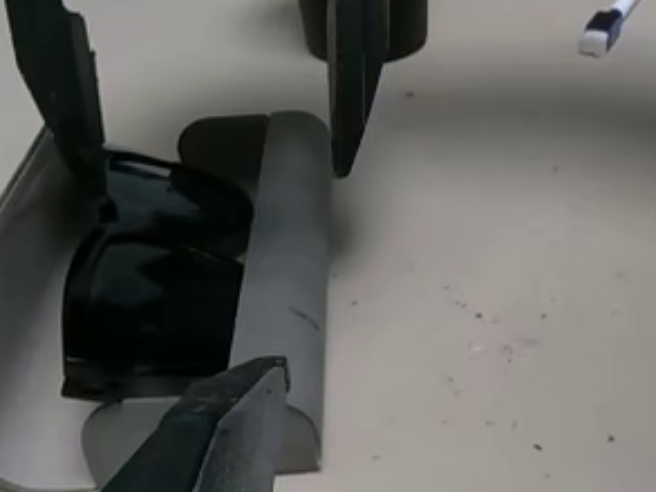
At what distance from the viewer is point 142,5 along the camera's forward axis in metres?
0.516

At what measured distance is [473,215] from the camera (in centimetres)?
30.2

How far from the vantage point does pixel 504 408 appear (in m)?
0.224

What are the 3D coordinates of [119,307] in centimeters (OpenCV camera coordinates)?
(-5.2, 1.6, 23.2)

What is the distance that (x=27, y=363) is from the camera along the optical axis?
24.4cm

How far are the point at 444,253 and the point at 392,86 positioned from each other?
0.133 m

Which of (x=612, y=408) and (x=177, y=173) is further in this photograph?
(x=177, y=173)

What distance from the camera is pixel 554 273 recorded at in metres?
0.269

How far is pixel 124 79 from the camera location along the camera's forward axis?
43.1 centimetres

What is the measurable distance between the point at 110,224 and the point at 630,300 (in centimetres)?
15.8

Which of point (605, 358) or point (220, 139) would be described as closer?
point (605, 358)

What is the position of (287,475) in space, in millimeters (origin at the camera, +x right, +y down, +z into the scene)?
(-10, 56, 217)

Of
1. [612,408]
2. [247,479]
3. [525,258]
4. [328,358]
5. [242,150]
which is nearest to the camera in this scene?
[247,479]

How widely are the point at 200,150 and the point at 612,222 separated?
5.83 inches

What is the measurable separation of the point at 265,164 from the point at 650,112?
16.6 cm

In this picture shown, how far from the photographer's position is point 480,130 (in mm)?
352

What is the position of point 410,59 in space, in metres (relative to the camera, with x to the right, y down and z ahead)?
(0.040, -0.088, 0.417)

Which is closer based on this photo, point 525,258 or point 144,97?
point 525,258

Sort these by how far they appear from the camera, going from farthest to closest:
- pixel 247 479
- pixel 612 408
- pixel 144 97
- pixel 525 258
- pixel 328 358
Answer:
pixel 144 97
pixel 525 258
pixel 328 358
pixel 612 408
pixel 247 479

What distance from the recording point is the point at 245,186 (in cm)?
32.1

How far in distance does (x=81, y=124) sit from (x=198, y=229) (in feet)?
0.147

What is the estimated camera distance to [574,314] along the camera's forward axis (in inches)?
9.93

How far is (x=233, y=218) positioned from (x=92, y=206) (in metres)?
0.044
